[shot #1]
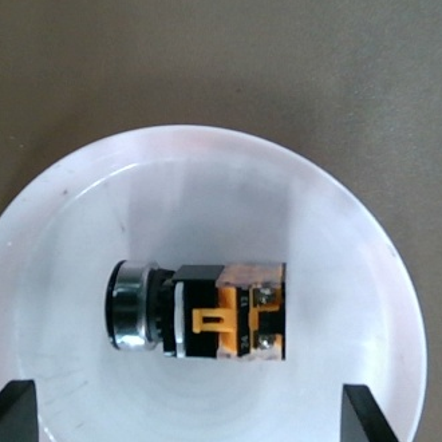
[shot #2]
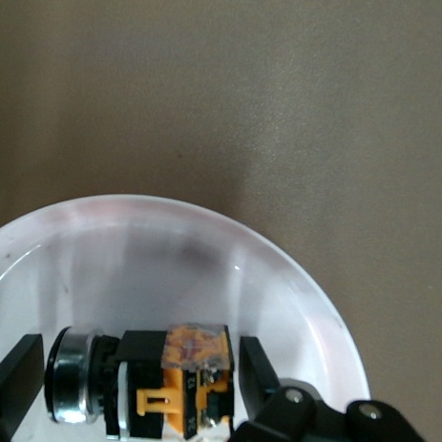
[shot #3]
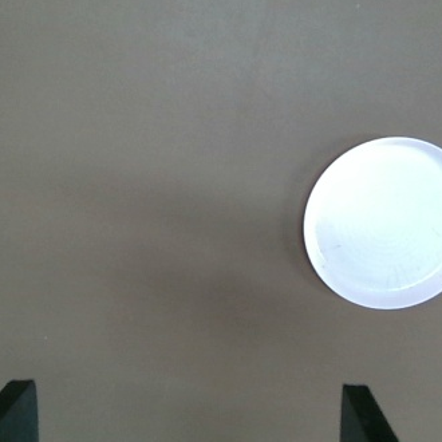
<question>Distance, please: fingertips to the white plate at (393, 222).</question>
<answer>Close to 0.436 metres.</answer>
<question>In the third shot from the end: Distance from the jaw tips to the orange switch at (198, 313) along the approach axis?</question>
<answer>Close to 0.021 metres.</answer>
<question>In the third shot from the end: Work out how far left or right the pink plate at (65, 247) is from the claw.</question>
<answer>I'd say 0.057 metres to the left.</answer>
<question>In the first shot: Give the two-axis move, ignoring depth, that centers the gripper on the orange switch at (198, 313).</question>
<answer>Slide 0.001 metres to the right and 0.021 metres up.</answer>
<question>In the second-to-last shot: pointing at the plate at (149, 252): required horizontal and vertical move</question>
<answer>Roughly 0.003 metres to the right and 0.045 metres up.</answer>
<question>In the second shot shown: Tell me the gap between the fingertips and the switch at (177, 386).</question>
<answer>Around 0.043 metres to the switch at (177, 386).</answer>
